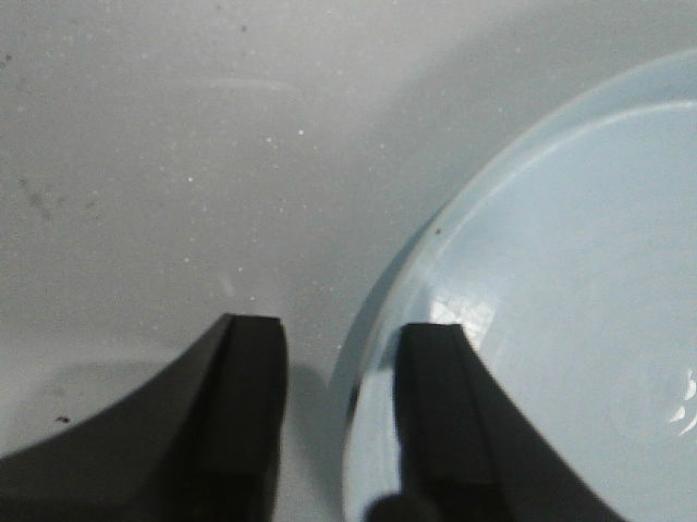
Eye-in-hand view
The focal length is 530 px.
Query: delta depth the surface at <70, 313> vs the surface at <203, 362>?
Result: ~31 mm
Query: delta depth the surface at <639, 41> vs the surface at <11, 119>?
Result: ~22 mm
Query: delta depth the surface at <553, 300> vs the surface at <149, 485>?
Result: ~79 mm
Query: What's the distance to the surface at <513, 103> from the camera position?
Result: ~132 mm
